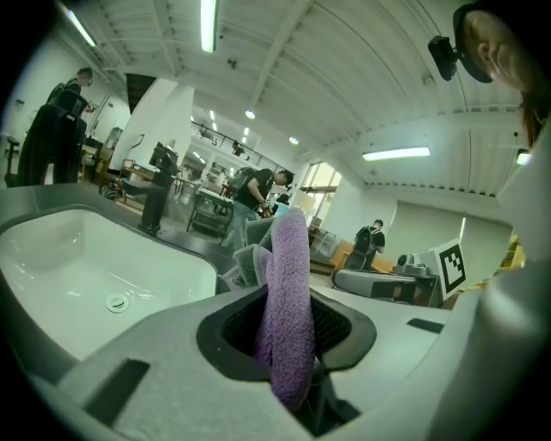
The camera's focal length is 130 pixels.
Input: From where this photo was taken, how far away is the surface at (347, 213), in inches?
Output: 163.1
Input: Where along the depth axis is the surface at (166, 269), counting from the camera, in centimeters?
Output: 21.0
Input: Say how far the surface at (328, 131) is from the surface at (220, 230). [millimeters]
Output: 3062
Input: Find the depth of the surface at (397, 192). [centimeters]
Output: 280.9
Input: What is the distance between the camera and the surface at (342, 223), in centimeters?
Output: 421.2
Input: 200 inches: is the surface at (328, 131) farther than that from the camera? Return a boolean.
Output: false
